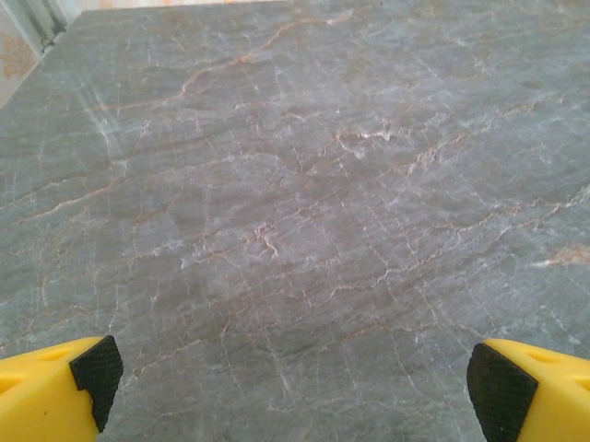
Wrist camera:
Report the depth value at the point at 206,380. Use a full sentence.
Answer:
In this image, the depth of the point at 206,380 is roughly 0.155 m.
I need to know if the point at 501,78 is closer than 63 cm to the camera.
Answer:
yes
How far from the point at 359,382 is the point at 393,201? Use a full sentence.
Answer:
The real-world distance between the point at 393,201 and the point at 359,382 is approximately 0.101 m.
